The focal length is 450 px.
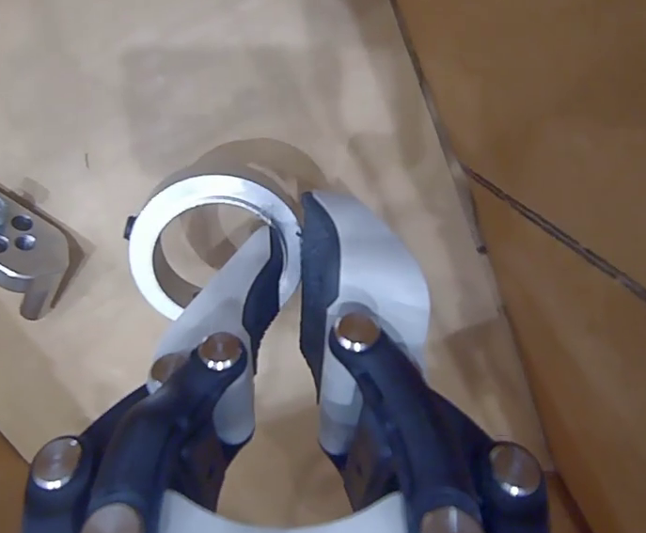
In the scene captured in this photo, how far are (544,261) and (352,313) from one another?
0.050 metres

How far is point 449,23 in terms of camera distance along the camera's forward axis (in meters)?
0.093

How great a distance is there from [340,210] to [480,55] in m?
0.043

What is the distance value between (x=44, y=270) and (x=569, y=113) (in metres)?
0.149

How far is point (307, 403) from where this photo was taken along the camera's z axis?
18.7 centimetres

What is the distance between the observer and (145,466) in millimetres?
67

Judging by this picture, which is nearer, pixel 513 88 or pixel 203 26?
pixel 513 88

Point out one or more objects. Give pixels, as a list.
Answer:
- metal ring (150,249)

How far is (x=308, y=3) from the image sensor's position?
0.124 metres

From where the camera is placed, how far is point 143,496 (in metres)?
0.063

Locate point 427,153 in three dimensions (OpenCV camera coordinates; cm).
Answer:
(3.2, -3.6, 14.4)

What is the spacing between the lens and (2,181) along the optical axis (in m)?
0.145

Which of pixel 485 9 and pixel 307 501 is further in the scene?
pixel 307 501

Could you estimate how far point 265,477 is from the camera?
0.205 metres

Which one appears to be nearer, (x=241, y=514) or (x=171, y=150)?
(x=171, y=150)

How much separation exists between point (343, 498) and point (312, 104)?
173 millimetres

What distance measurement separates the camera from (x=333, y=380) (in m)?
0.085

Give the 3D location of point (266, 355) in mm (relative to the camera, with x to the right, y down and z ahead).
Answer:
(-24, 35, 177)
